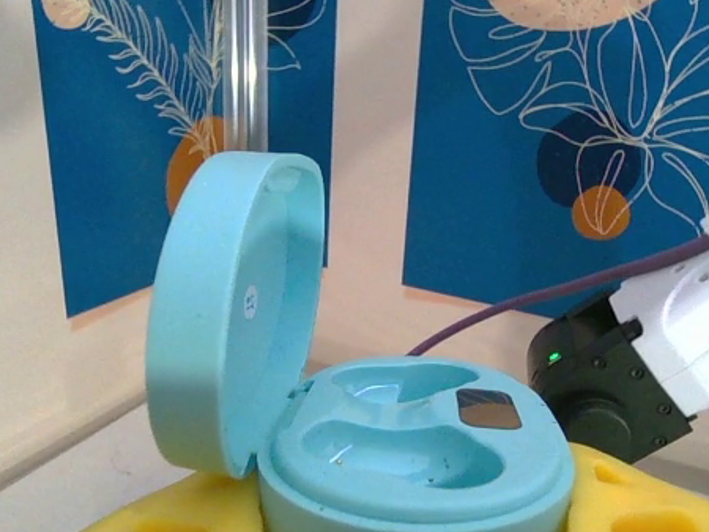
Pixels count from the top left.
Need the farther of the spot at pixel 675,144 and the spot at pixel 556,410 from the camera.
The spot at pixel 675,144 is further away.

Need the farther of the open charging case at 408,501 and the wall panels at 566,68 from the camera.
The wall panels is further away.

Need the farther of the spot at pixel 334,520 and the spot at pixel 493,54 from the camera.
The spot at pixel 493,54 is further away.

